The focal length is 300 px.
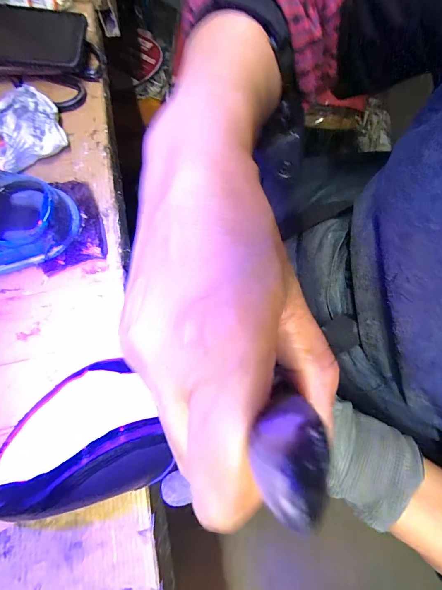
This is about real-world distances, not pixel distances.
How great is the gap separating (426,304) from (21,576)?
0.38 meters

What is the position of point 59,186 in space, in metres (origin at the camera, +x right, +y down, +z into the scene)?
(-0.171, -0.119, 0.318)

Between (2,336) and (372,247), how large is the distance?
0.35 m

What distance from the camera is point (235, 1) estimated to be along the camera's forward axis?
14.2 centimetres

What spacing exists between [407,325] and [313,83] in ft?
0.58

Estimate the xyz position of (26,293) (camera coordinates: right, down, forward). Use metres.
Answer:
(-0.191, -0.006, 0.312)

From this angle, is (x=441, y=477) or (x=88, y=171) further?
(x=88, y=171)

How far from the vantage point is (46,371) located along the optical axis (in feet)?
1.00

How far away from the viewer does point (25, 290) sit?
1.024 ft

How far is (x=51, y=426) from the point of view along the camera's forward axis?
0.24 m

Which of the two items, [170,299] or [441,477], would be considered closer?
[170,299]

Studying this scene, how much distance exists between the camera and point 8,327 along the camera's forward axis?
307mm

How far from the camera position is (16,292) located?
12.28 inches

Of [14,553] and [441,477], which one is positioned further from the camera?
[14,553]

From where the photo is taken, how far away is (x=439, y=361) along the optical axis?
19.1 cm

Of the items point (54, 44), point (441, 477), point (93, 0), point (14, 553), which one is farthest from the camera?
point (93, 0)

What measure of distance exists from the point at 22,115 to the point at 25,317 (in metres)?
0.21

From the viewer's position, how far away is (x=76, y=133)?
33.8 centimetres

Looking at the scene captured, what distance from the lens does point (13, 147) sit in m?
0.30

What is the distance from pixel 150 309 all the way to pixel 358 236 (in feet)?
0.78

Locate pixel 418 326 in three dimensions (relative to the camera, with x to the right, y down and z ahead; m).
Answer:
(0.132, 0.019, 0.196)

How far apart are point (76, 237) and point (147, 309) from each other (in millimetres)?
257

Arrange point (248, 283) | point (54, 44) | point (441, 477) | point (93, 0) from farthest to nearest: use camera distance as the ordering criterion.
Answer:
point (93, 0) > point (54, 44) > point (441, 477) > point (248, 283)
